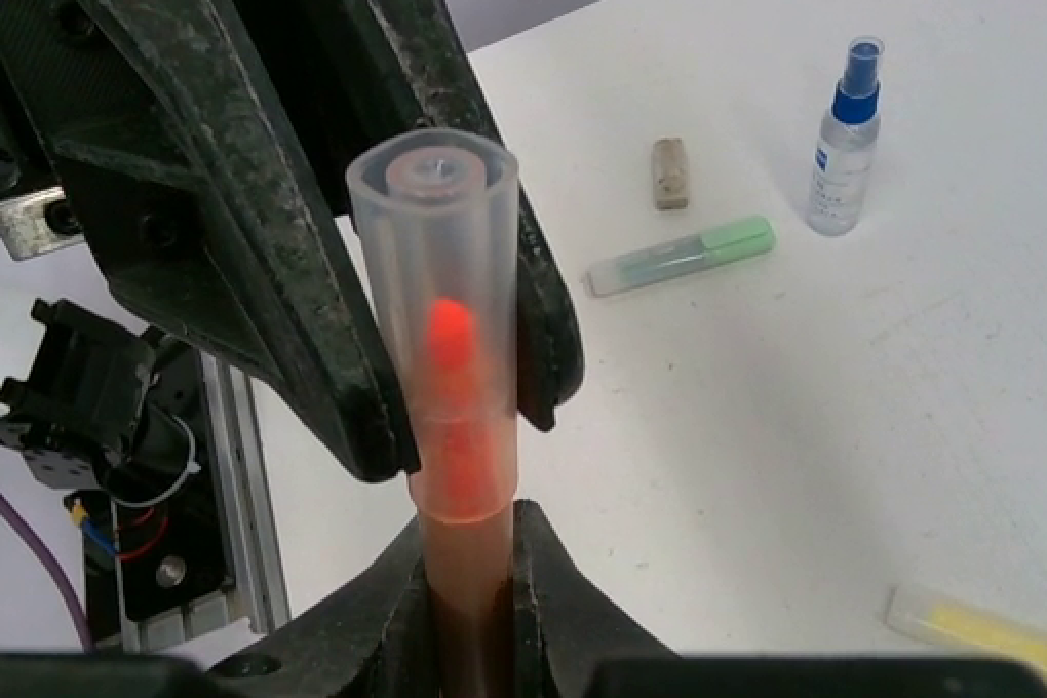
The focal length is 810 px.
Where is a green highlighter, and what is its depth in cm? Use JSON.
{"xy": [682, 255], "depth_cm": 51.2}
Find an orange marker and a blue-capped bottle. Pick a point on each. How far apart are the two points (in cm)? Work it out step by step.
Orange marker: at (446, 333), depth ≈ 7.2 cm
Blue-capped bottle: at (848, 138), depth ≈ 44.1 cm
Difference in the image plane ≈ 24.2 cm
Depth difference = 44.1 - 7.2 = 36.9 cm
Straight-line distance = √(difference in the image plane² + depth difference²) = √(24.2² + 36.9²) = 44.1 cm
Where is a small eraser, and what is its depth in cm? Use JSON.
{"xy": [672, 171], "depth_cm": 54.3}
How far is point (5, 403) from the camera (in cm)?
38.1
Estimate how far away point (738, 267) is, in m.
0.514
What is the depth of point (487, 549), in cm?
9.5
